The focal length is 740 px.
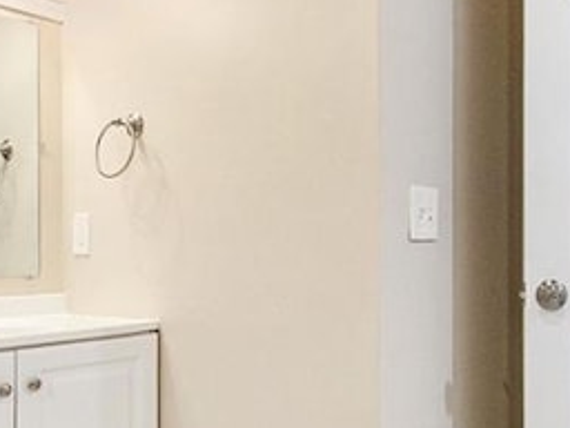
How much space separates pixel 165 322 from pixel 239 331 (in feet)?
0.97

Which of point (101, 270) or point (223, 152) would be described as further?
point (101, 270)

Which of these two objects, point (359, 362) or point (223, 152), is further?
point (223, 152)

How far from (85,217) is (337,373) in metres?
1.09

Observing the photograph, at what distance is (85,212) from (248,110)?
76 centimetres

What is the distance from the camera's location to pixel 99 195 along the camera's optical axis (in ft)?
7.71

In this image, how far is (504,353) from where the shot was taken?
7.01ft

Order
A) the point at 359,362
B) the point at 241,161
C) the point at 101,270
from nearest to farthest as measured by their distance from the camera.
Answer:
the point at 359,362 → the point at 241,161 → the point at 101,270

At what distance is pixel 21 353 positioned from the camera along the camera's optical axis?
1.83m

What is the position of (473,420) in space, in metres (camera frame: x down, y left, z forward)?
(0.56, -0.51, 1.94)

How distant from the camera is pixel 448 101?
1.88 m

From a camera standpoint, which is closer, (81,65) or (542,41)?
(542,41)

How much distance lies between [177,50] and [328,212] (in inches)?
28.4

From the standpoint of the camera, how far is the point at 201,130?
203 cm

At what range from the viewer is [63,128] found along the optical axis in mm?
2498

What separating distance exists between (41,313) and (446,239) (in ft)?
4.28

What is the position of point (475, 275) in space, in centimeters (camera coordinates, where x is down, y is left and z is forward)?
(17, -52, 198)

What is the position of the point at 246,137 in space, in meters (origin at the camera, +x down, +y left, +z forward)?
(-0.19, 0.09, 1.91)

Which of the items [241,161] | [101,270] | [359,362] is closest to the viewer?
[359,362]

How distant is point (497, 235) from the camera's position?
2.11 meters

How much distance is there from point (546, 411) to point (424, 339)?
34 centimetres

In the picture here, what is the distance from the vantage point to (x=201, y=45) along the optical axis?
2.05 m

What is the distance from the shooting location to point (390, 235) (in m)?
1.64
